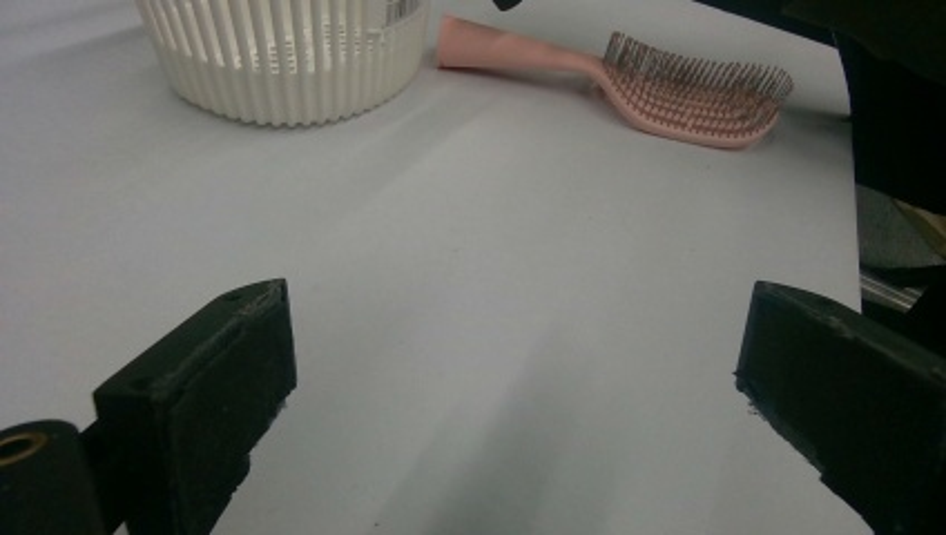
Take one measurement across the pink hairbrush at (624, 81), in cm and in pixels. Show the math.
Actual span: about 22.4 cm
Edges: (439, 42), (777, 114)
Span in pixels = sqrt((777 - 439)^2 + (114 - 42)^2) = 346 px
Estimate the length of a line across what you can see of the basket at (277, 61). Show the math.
Actual span: about 12.8 cm
Edges: (161, 63), (418, 63)
Span in pixels = 418 - 161 = 257 px
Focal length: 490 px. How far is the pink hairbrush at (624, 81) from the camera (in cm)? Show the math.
Distance from the camera = focal length * actual span / span in pixels = 490 * 22.4 / 346 = 31.7 cm
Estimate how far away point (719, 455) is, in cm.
16.7
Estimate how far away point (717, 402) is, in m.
0.18
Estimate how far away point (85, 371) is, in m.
0.15
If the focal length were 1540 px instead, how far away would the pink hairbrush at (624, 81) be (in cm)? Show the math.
Distance from the camera = focal length * actual span / span in pixels = 1540 * 22.4 / 346 = 99.7 cm
